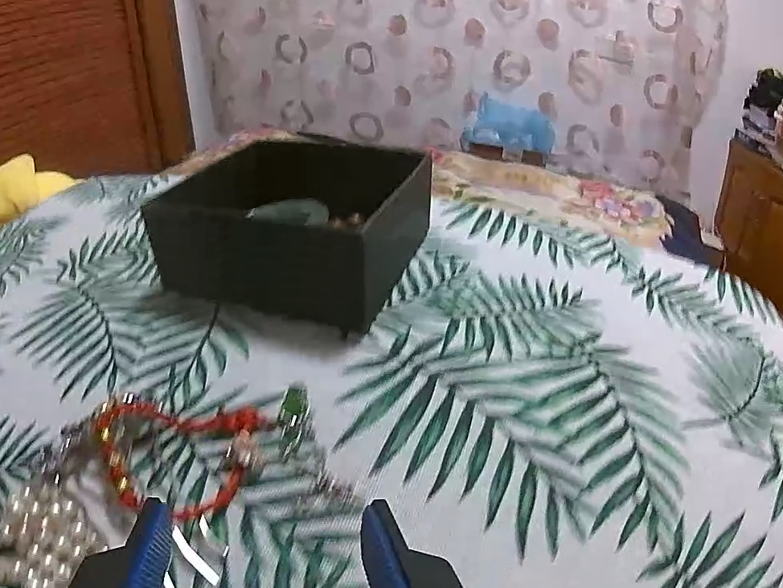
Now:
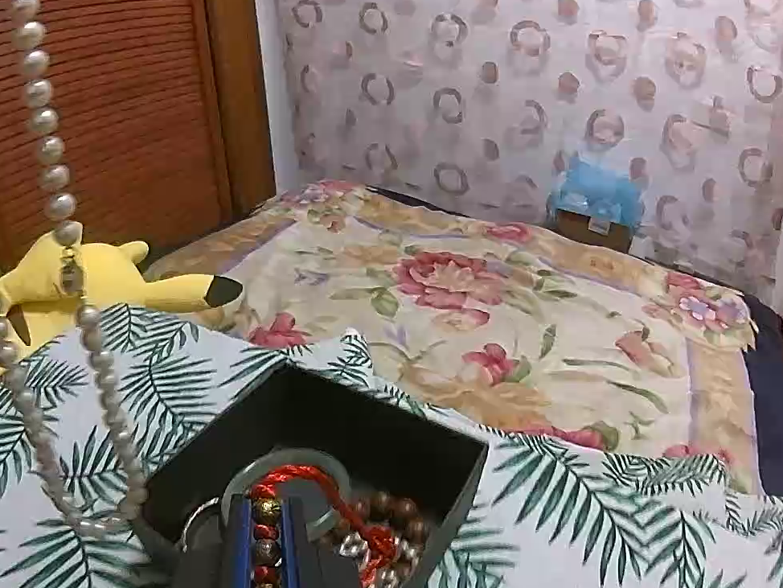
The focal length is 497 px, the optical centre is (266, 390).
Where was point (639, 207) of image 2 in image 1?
[550, 135]
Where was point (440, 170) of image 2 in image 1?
[355, 120]
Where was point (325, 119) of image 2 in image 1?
[241, 81]
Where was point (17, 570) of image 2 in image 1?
[30, 329]
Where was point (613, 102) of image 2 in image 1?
[519, 44]
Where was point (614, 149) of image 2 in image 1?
[522, 86]
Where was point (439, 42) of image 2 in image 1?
[349, 1]
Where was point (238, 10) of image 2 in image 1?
out of view
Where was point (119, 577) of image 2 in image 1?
[131, 306]
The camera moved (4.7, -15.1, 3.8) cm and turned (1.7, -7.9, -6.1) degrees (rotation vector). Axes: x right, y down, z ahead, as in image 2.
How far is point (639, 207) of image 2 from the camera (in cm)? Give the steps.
In image 1: (550, 135)
Lens distortion: too large to triangulate
Depth by eye ≈ 133.8 cm
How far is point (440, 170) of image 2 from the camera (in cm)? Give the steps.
In image 1: (355, 120)
Lens distortion: too large to triangulate
Depth by eye ≈ 184.4 cm
